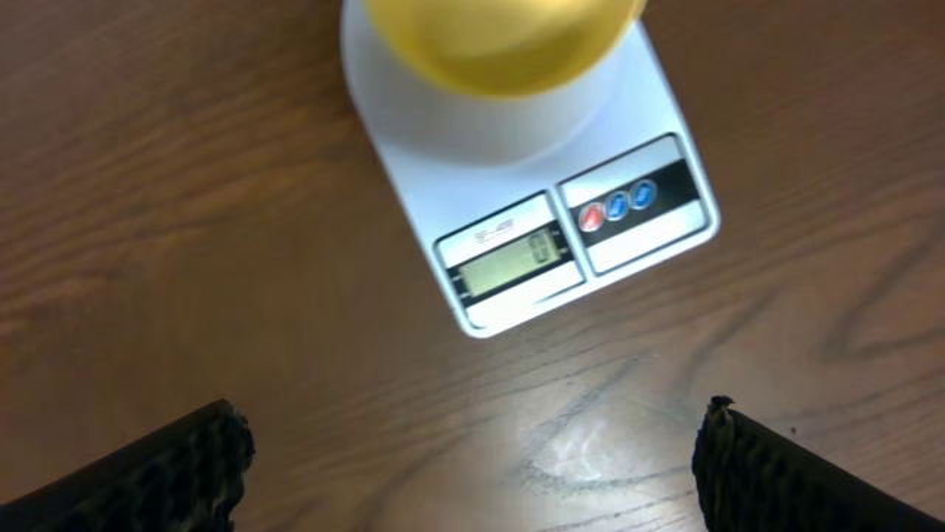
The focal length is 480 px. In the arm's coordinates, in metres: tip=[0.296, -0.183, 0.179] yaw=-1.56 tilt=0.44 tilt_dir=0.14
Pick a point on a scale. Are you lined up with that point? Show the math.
Scale: pixel (552, 186)
Spot straight below the gripper: (492, 320)
Offset right in the image ~ 0.032 m
Offset up in the image ~ 0.073 m
Image right, in the arm's axes = (cos(yaw), sin(yaw)) = (cos(-1.56), sin(-1.56)) = (0.011, -1.000)
Image up, in the arm's axes = (-sin(yaw), cos(yaw)) = (1.000, 0.011)
Move = offset right * image right + offset up * image up = 0.032 * (0.011, -1.000) + 0.073 * (1.000, 0.011) = (0.073, -0.031) m
Goal = tip + move = (0.296, -0.183) + (0.073, -0.031) = (0.369, -0.214) m
Length of the move = sqrt(0.073**2 + (-0.031)**2) = 0.079 m
Lined up (within 0.02 m)? 0.079 >= 0.02, so no
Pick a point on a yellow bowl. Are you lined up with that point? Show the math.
Yellow bowl: pixel (496, 49)
Spot straight below the gripper: (492, 320)
Offset right in the image ~ 0.002 m
Offset up in the image ~ 0.134 m
Image right, in the arm's axes = (cos(yaw), sin(yaw)) = (cos(-1.56), sin(-1.56)) = (0.011, -1.000)
Image up, in the arm's axes = (-sin(yaw), cos(yaw)) = (1.000, 0.011)
Move = offset right * image right + offset up * image up = 0.002 * (0.011, -1.000) + 0.134 * (1.000, 0.011) = (0.134, -0.001) m
Goal = tip + move = (0.296, -0.183) + (0.134, -0.001) = (0.430, -0.184) m
Length of the move = sqrt(0.134**2 + (-0.001)**2) = 0.134 m
Lined up (within 0.02 m)? 0.134 >= 0.02, so no
